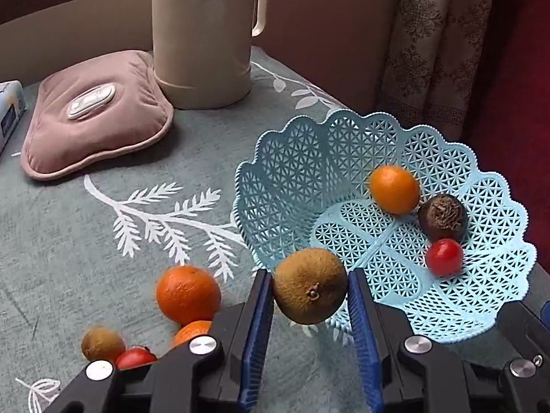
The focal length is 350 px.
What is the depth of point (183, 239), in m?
0.246
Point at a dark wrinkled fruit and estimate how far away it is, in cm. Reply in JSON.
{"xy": [442, 217], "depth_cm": 26.2}
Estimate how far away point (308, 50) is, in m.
0.789
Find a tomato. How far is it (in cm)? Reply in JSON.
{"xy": [444, 256], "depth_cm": 23.3}
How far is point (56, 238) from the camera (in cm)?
22.5
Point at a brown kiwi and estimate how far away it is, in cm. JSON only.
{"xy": [309, 285], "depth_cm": 11.3}
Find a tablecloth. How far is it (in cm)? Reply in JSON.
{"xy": [31, 247], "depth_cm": 21.3}
